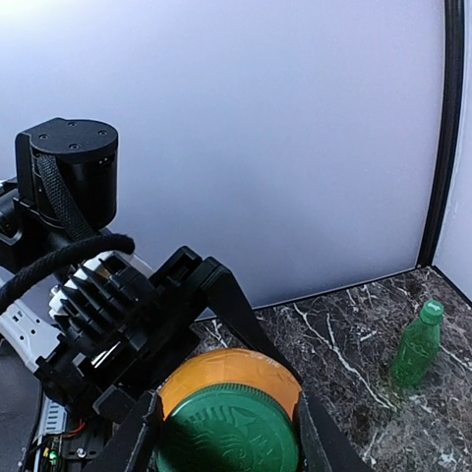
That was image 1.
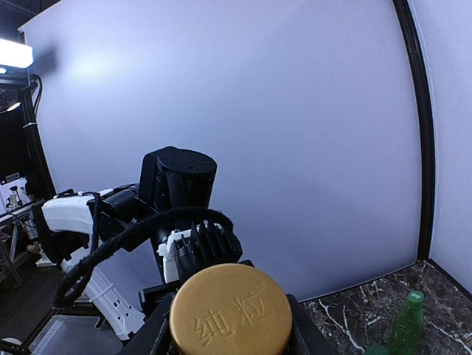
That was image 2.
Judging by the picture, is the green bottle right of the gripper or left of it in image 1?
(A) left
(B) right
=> B
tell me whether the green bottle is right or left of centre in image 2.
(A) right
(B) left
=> A
